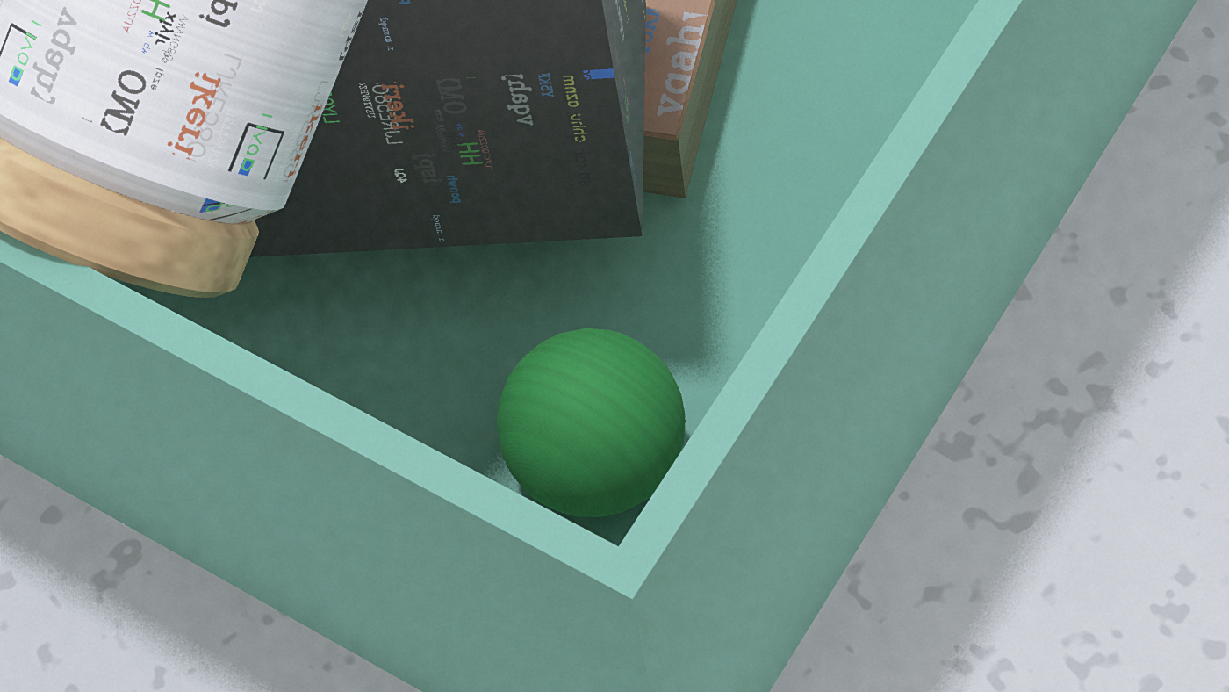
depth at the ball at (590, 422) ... 0.57 meters
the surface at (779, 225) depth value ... 0.63 meters
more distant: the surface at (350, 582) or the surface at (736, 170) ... the surface at (736, 170)
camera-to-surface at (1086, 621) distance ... 0.59 meters
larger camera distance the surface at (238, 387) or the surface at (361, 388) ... the surface at (361, 388)
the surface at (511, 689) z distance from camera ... 0.55 meters
